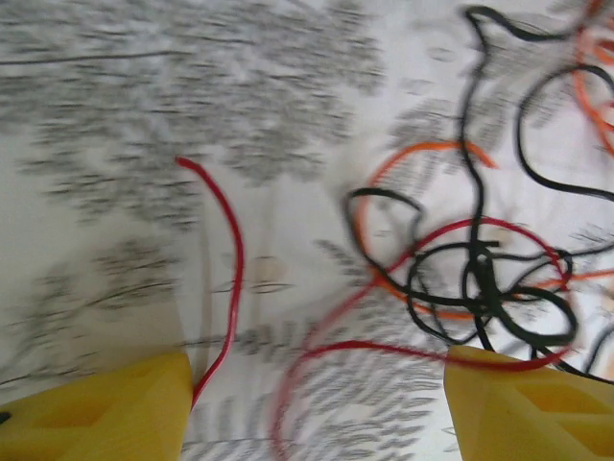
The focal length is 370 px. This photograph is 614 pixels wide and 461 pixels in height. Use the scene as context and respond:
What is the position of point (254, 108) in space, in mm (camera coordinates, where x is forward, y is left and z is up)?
(86, 13, 28)

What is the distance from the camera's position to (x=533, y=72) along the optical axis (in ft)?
0.350

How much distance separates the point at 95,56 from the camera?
0.244 feet

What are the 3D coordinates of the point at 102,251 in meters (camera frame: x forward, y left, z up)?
(0.083, 0.046, -0.004)

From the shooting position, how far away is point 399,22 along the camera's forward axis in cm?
9.2

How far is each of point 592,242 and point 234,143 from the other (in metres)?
0.126

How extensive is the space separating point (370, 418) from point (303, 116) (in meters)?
0.092

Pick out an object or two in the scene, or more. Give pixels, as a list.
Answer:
- loose red strand [239,270]

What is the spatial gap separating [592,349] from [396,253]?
99 mm

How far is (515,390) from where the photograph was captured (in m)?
0.069

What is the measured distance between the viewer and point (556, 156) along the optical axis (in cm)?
11.6

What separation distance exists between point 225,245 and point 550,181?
10.2 cm

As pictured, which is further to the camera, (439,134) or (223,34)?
(439,134)

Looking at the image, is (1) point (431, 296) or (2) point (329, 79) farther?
(1) point (431, 296)

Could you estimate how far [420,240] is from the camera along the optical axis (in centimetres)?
10.7

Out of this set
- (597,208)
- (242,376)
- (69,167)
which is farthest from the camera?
(597,208)

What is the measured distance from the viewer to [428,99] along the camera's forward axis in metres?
0.098

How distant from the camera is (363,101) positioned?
93 mm
